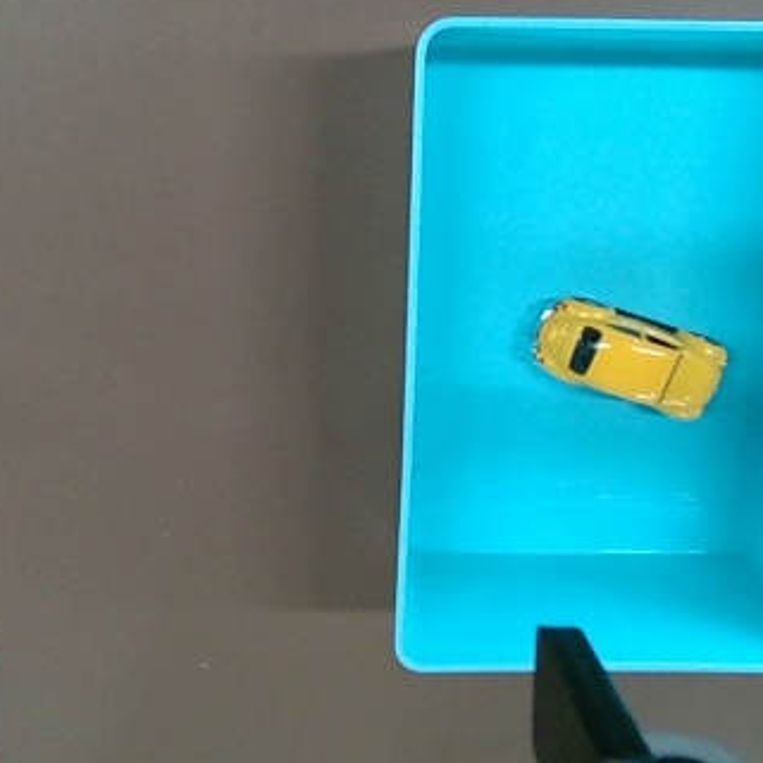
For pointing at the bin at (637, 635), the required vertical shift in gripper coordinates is down.
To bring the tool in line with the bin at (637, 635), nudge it right.
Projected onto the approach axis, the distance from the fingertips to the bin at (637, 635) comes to 301 mm.
